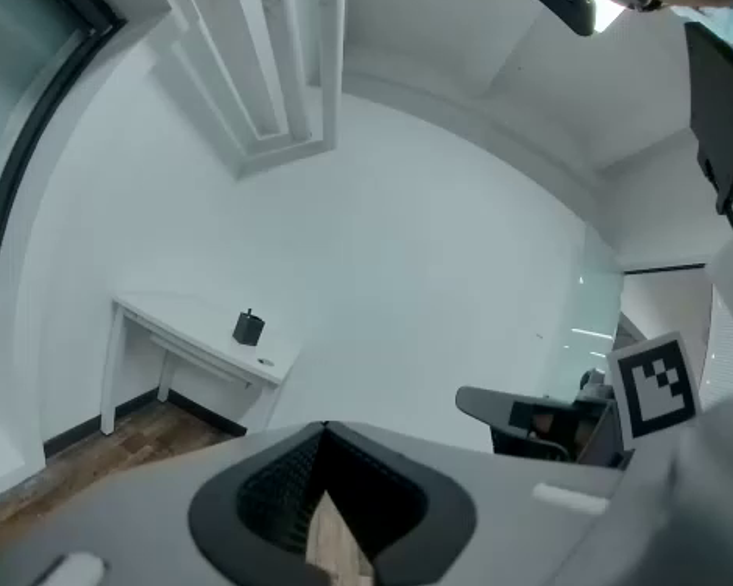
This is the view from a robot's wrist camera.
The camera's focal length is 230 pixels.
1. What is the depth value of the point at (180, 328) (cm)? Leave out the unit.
72.2
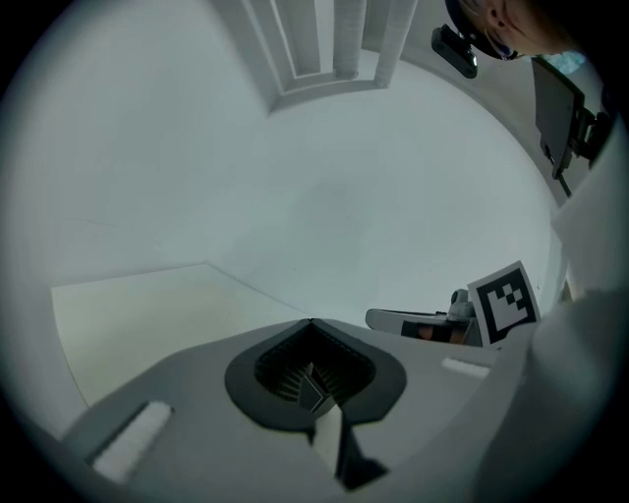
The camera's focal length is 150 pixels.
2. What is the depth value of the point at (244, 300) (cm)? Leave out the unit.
49.4
